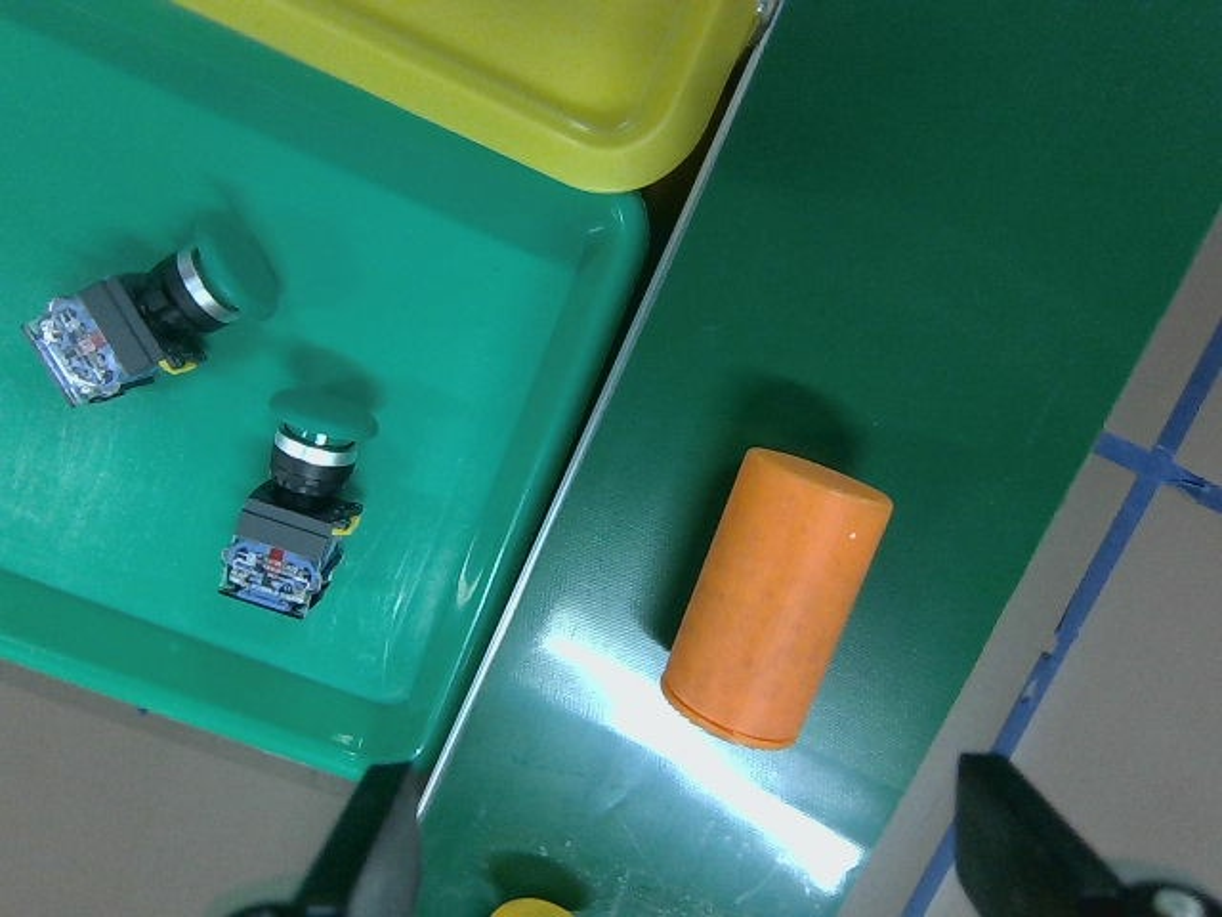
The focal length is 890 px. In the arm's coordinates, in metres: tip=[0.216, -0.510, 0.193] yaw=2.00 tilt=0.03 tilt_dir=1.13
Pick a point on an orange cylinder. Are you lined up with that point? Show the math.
Orange cylinder: at (799, 533)
Going straight down, the gripper lands at: (643, 583)
Offset right in the picture: about 0.042 m
Offset up in the picture: about 0.022 m
Picture right, in the arm's axes = (cos(yaw), sin(yaw)) = (cos(2.00), sin(2.00)) = (-0.416, 0.909)
Picture up, in the arm's axes = (-sin(yaw), cos(yaw)) = (-0.909, -0.416)
Move = offset right * picture right + offset up * picture up = 0.042 * (-0.416, 0.909) + 0.022 * (-0.909, -0.416) = (-0.037, 0.029) m
Goal = tip + move = (0.216, -0.510) + (-0.037, 0.029) = (0.179, -0.481) m
Distance to move = sqrt((-0.037)^2 + 0.029^2) = 0.047 m
Lined up (within 0.02 m)? 0.047 >= 0.02, so no
